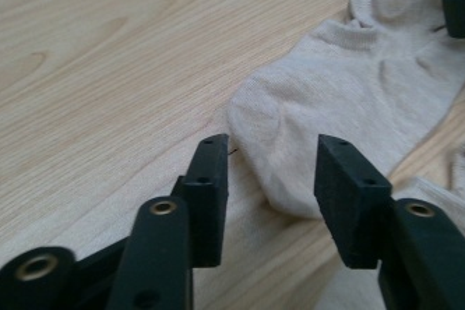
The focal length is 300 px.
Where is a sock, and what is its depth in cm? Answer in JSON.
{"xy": [363, 85], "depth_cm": 15.9}
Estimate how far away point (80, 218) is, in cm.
12.5
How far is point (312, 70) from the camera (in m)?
0.15
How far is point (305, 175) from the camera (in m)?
0.12
